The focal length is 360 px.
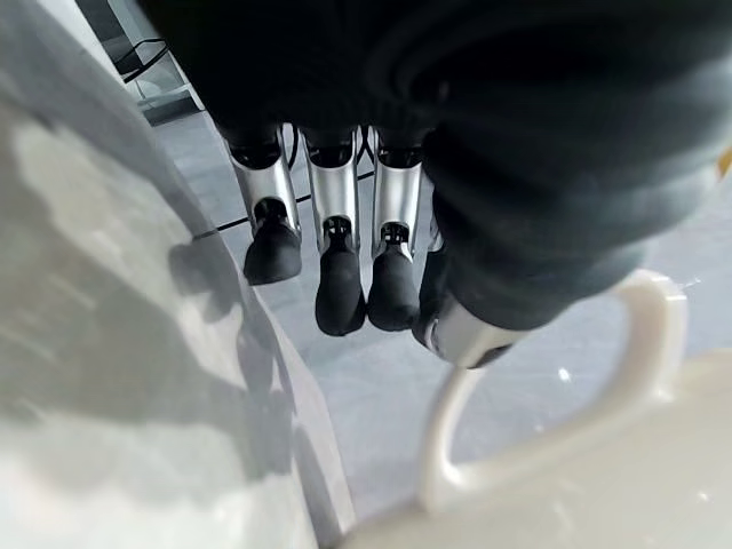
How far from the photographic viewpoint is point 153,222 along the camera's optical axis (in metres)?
0.047

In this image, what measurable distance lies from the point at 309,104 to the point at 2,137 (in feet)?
0.121

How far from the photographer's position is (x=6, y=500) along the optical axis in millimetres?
21

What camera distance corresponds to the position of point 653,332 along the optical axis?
8.7cm

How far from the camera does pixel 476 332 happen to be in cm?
7.2

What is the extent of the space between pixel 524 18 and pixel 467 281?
0.120 ft

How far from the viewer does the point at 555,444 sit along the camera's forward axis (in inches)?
3.47

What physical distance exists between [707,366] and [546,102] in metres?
0.099

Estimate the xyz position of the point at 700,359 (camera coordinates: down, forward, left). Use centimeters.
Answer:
(1.7, 9.9, -8.9)

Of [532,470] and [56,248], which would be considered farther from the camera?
[532,470]

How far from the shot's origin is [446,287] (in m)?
0.071

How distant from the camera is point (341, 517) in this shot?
0.408 ft

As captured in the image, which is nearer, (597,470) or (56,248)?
(56,248)

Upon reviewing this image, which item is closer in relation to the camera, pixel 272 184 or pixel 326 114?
pixel 326 114

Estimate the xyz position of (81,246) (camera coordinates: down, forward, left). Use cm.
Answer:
(-0.5, 3.4, 2.8)

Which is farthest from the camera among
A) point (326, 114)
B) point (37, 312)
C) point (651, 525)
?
point (651, 525)

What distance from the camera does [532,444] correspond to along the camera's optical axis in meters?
0.091

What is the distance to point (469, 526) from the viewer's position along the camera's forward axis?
82 millimetres

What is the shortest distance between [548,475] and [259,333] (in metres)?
0.084

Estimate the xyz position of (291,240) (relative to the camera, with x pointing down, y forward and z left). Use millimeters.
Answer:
(-20, 127, 29)

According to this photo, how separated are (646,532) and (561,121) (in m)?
0.093

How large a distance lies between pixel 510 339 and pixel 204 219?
9.3cm

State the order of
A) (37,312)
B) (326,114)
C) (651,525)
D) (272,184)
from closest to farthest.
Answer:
1. (37,312)
2. (326,114)
3. (651,525)
4. (272,184)
